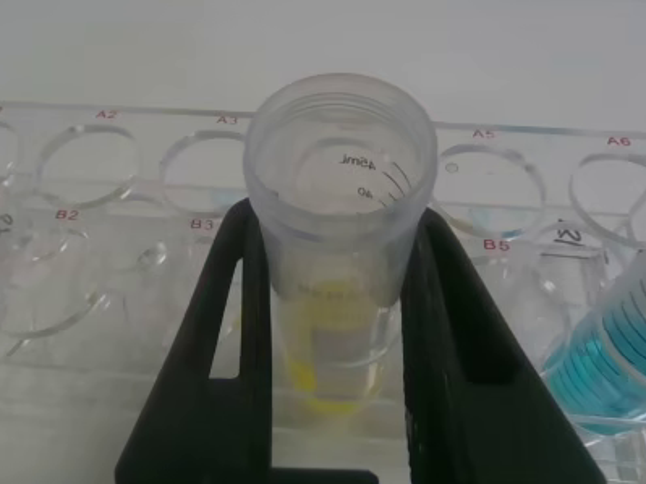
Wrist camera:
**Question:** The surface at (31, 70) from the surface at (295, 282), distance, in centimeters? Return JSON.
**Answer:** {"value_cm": 24.5}

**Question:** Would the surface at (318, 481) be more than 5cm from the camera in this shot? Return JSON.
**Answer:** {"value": true}

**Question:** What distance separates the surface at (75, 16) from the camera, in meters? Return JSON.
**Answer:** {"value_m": 0.299}

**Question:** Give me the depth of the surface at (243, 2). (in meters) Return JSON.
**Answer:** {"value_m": 0.306}

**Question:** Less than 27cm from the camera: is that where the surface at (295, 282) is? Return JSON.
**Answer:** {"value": true}

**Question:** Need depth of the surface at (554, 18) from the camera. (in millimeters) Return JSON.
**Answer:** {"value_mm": 295}

